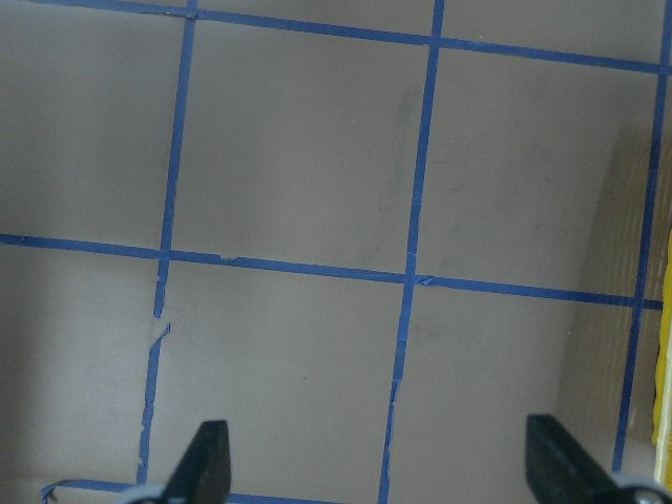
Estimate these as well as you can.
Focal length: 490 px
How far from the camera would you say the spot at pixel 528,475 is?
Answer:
14.7 cm
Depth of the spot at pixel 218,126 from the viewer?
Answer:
47.7 cm
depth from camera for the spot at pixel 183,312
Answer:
48.1 cm
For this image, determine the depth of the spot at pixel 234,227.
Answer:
48.0 cm
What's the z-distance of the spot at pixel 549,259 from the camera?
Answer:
48.9 cm
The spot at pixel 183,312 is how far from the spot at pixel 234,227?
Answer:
9.8 cm
